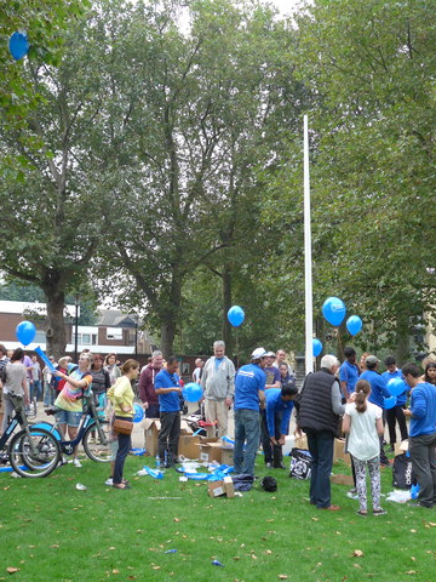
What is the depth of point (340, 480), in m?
9.633
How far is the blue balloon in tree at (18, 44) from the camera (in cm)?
710.9
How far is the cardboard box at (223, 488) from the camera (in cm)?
864.1
